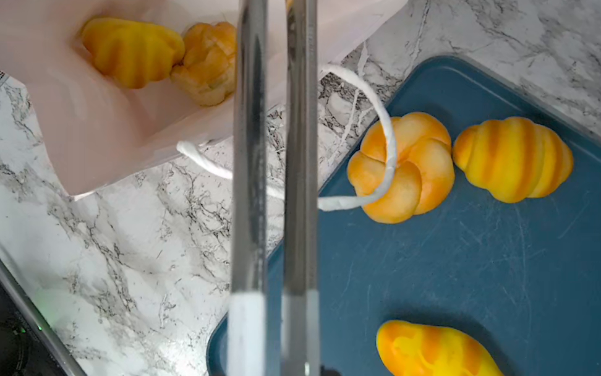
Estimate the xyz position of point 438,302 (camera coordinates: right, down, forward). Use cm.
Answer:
(12.2, 9.5, 39.1)

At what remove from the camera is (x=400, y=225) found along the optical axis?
0.408m

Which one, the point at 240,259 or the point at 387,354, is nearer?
the point at 240,259

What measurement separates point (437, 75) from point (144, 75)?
0.287 metres

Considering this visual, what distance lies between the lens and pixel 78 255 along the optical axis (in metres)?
0.455

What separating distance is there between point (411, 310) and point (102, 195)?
0.352m

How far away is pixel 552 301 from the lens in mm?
379

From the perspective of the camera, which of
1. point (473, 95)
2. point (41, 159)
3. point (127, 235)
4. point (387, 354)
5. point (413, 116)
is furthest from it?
point (41, 159)

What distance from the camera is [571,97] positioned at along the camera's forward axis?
0.414 metres

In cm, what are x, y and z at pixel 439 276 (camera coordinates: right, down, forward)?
(12.4, 7.4, 39.5)

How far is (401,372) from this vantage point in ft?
1.169

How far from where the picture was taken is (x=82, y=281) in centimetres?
44.8

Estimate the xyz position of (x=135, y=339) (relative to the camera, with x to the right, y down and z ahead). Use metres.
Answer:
(-0.174, 0.147, 0.428)

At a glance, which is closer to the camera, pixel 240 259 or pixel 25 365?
pixel 240 259

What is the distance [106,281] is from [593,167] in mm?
492

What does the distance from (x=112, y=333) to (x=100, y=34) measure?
0.964ft

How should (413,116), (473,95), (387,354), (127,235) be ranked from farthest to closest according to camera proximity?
1. (127,235)
2. (473,95)
3. (413,116)
4. (387,354)

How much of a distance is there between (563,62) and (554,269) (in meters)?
0.187

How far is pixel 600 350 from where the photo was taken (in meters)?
0.368

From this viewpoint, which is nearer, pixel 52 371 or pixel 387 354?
pixel 387 354

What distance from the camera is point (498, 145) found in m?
0.366

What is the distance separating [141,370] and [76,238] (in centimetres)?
15.7

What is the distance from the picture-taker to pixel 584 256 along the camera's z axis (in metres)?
0.382
